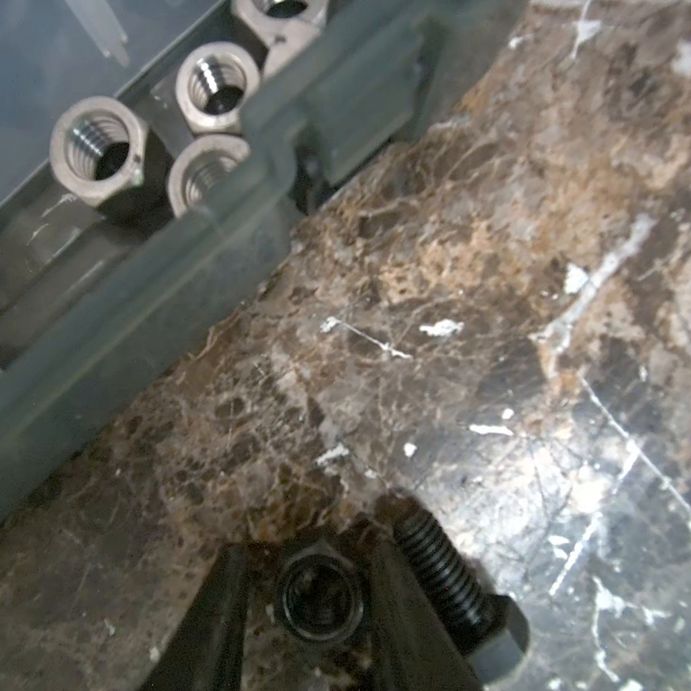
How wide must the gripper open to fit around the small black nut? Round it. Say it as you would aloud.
two centimetres
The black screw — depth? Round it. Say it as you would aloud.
nine centimetres
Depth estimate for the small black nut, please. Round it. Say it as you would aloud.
ten centimetres
